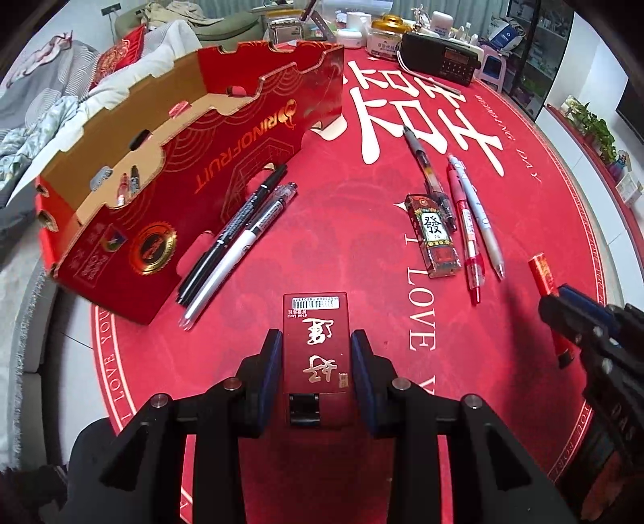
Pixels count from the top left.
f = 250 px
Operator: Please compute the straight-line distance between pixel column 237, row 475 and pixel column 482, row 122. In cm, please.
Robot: approx. 44.4 cm
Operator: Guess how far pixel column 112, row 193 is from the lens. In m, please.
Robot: approx. 0.207 m
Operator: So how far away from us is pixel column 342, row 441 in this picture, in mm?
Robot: approx. 117 mm
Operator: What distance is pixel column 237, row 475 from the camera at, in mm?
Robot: approx. 45 mm
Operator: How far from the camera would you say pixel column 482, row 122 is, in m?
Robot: approx. 0.256 m
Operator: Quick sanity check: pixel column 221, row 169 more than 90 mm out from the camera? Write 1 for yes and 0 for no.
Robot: 1
